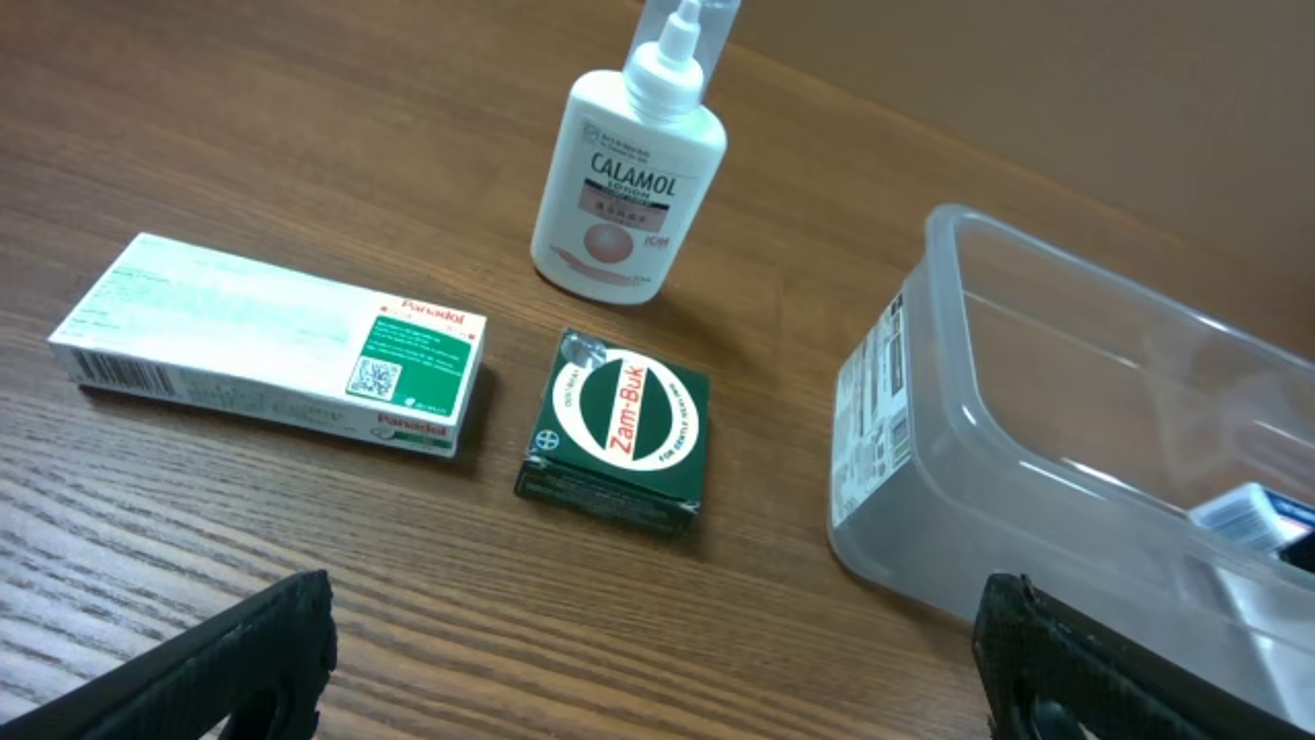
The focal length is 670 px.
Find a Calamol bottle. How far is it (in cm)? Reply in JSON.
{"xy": [625, 175], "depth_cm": 25.4}
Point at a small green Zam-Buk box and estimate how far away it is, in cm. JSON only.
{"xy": [615, 420], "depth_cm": 23.8}
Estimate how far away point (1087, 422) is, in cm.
32.5
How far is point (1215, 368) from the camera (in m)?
0.29
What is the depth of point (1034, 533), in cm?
20.2
